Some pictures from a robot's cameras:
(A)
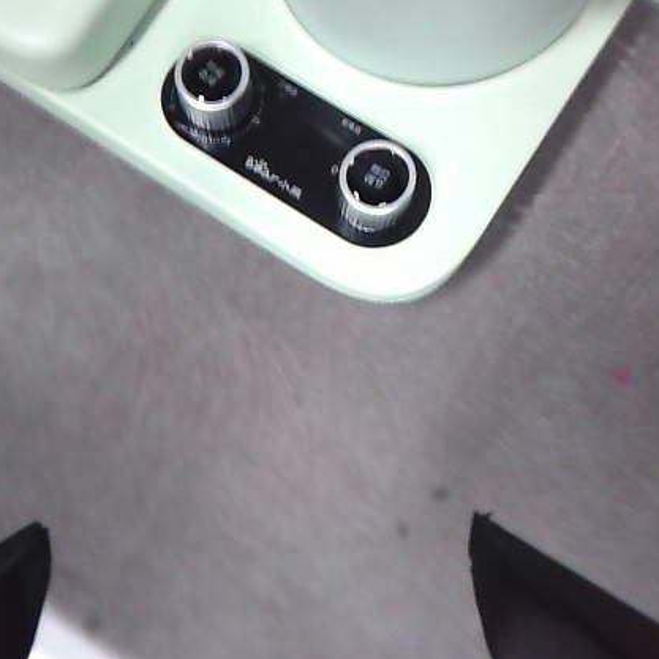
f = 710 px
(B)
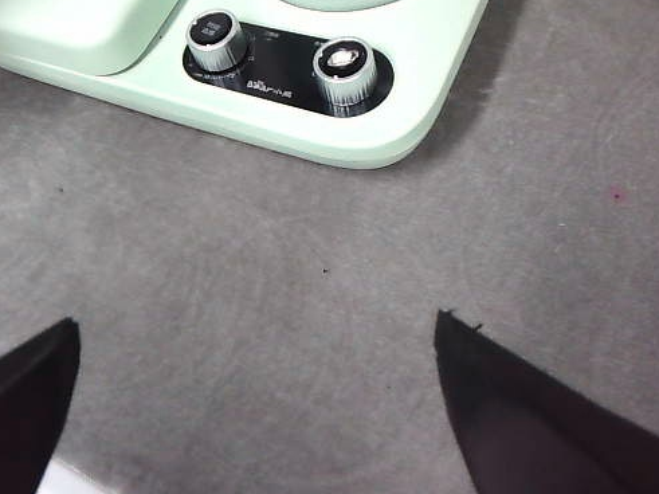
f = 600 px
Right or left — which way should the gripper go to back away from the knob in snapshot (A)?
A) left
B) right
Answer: B)
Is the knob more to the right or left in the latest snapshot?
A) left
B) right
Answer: A)
